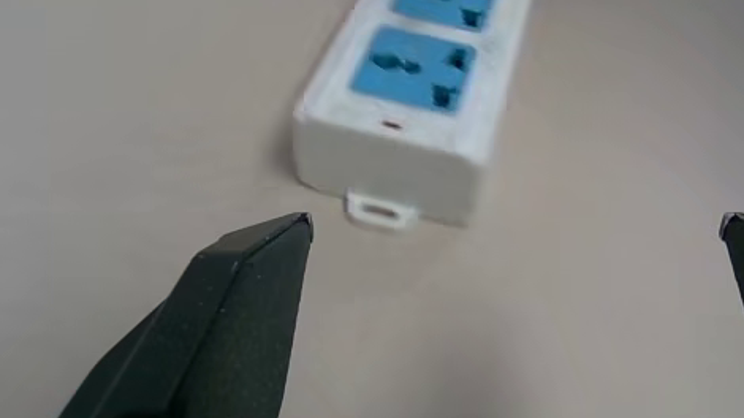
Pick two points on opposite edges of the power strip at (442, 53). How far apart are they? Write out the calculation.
Actual span ≈ 5.4 cm
Opposite edges: (342, 27), (511, 71)
Apparent span = √((511 − 342)² + (71 − 27)²) = 175 px
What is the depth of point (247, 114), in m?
0.203
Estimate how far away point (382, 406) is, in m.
0.150
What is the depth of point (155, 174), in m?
0.182
